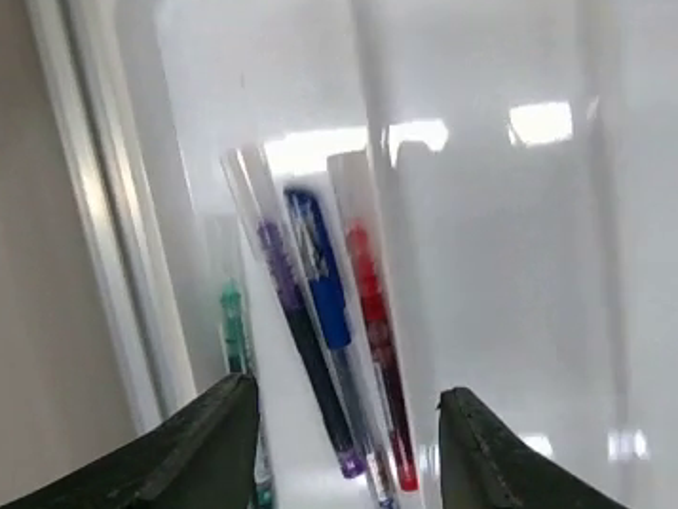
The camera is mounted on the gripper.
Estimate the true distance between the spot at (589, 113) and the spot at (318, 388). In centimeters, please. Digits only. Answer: 14.8
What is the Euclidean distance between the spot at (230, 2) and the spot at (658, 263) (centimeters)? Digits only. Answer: 18.8
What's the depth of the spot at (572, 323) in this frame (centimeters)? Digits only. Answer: 28.7
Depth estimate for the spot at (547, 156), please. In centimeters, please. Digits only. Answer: 27.7
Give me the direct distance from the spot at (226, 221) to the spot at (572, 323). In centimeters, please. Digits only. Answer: 14.2
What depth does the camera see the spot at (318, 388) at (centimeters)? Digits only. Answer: 29.9
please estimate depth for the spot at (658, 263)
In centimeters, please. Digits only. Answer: 27.7
